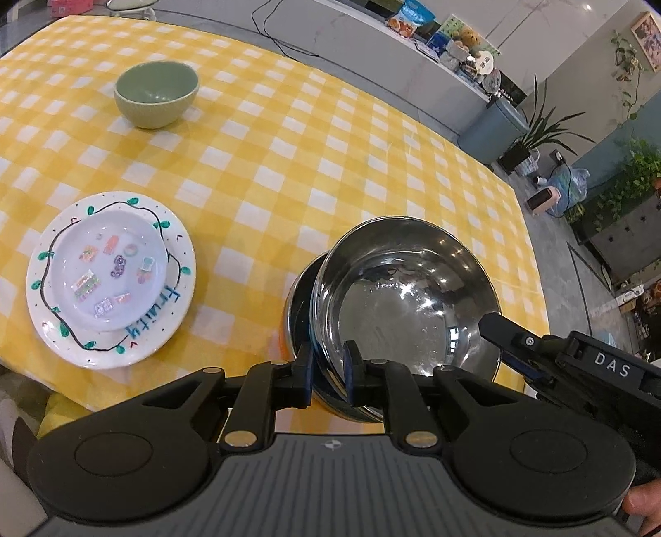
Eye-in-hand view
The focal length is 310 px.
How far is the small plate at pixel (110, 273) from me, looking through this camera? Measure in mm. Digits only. 182
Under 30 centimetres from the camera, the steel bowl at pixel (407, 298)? yep
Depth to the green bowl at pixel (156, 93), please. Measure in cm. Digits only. 26.6
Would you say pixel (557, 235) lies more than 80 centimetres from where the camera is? yep
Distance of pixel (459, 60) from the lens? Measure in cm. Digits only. 129.0
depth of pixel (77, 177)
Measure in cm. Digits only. 20.8
